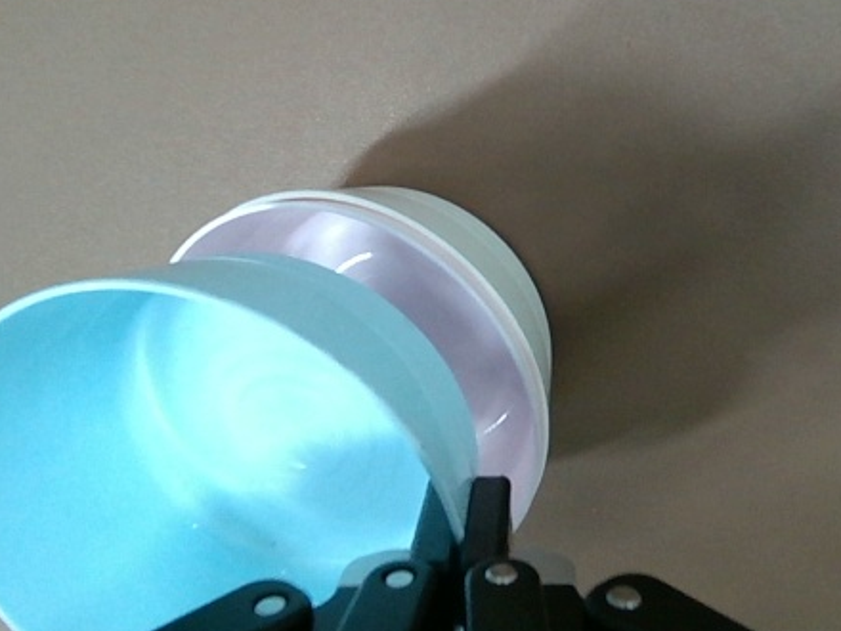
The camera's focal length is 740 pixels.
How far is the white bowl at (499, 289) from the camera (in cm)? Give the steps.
Real size ≈ 10.3 cm
Opposite edges: (268, 195), (549, 413)
Size in the image = √((549 − 268)² + (413 − 195)²) = 356 px
Distance = focal length × real size / size in the image = 740 × 10.3 / 356 = 21.4 cm
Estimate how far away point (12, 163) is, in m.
0.270
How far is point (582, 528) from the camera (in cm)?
24.7
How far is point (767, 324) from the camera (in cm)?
20.8
